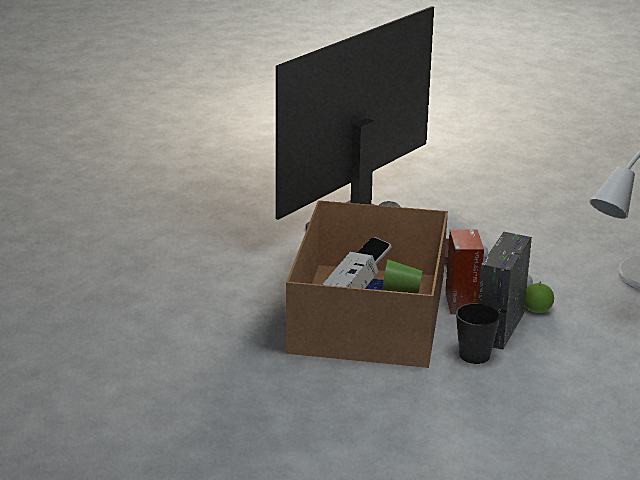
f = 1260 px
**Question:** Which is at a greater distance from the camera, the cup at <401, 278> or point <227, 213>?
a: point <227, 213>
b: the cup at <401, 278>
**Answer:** a

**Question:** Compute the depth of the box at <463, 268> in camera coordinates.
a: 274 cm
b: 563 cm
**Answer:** a

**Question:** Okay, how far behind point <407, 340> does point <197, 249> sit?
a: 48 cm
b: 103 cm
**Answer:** a

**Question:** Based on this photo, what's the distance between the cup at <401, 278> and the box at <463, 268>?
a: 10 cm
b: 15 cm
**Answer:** b

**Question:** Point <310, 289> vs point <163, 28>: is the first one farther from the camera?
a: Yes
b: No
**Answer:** b

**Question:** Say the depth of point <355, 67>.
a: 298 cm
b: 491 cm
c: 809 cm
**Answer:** a

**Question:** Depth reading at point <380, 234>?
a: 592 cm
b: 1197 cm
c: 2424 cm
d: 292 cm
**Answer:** d

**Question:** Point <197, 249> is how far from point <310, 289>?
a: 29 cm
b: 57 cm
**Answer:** b

